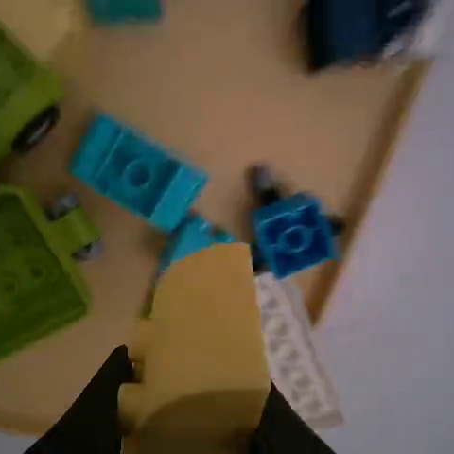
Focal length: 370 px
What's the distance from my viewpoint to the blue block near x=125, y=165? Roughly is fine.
7 inches
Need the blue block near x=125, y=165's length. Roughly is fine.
2 inches
